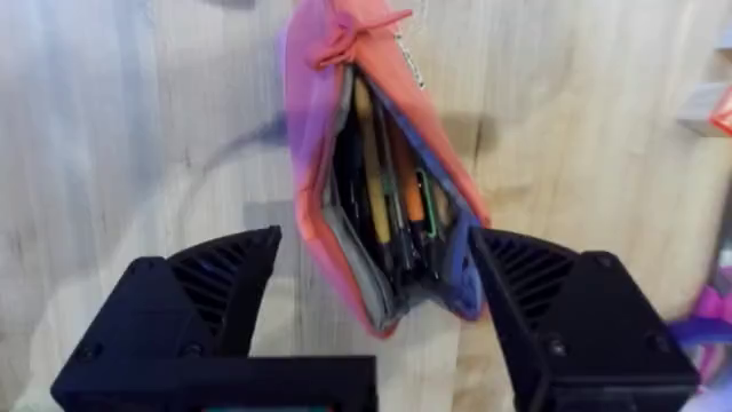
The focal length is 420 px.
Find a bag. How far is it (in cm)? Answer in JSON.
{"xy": [370, 143], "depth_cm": 27.1}
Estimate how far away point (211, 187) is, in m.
0.306
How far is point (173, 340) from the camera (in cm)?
12.4
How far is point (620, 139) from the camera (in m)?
0.318
